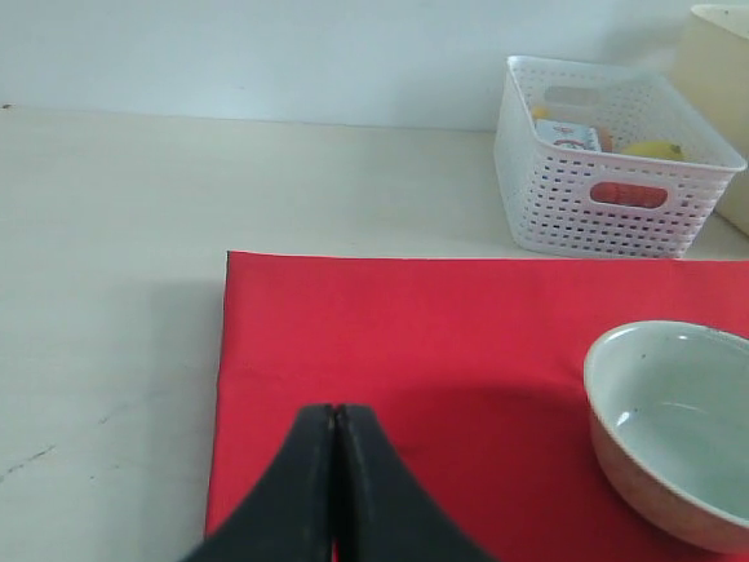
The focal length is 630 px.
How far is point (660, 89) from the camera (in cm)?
58.3
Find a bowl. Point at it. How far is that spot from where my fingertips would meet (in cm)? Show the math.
Where the fingertips would meet: pixel (342, 450), depth: about 12.0 cm
Bowl: pixel (678, 428), depth: about 34.2 cm
Forward = object depth - fingertip depth = 34.2 - 12.0 = 22.2 cm
Right of the fingertips: about 18.2 cm
Down from the fingertips: about 4.6 cm
Distance = sqrt(forward^2 + right^2 + down^2) = sqrt(22.2^2 + 18.2^2 + 4.6^2) = 29.1 cm
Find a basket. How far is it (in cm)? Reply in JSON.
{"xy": [594, 194], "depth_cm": 45.7}
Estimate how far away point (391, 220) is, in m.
0.52
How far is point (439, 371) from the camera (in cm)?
36.1
